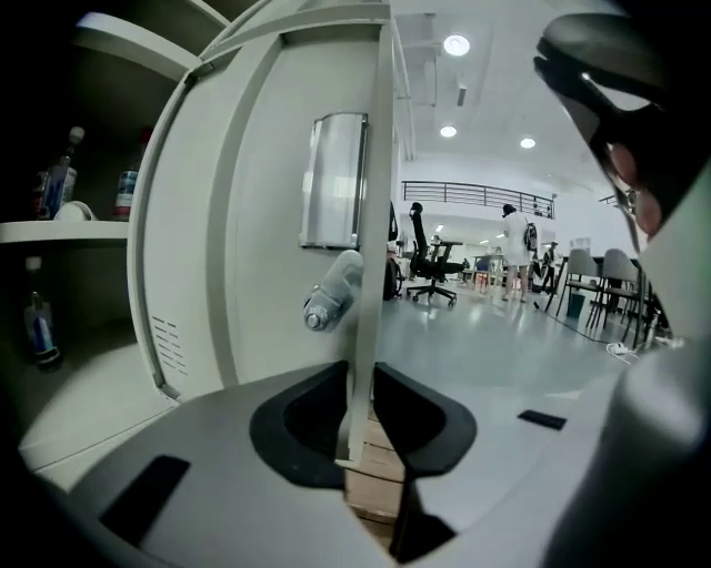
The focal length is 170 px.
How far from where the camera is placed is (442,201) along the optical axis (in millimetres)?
4934

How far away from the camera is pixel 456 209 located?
4.754m

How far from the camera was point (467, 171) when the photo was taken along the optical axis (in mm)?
4241

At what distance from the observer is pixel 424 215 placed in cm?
526.0

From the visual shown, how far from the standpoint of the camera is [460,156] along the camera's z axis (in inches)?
164.75

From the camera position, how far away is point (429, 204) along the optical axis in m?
5.182

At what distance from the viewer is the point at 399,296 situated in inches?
81.29

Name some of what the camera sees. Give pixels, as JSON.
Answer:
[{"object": "round silver lock cylinder", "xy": [329, 293]}, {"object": "pale shelf", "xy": [67, 232]}, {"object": "shiny rectangular metal handle plate", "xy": [333, 180]}]
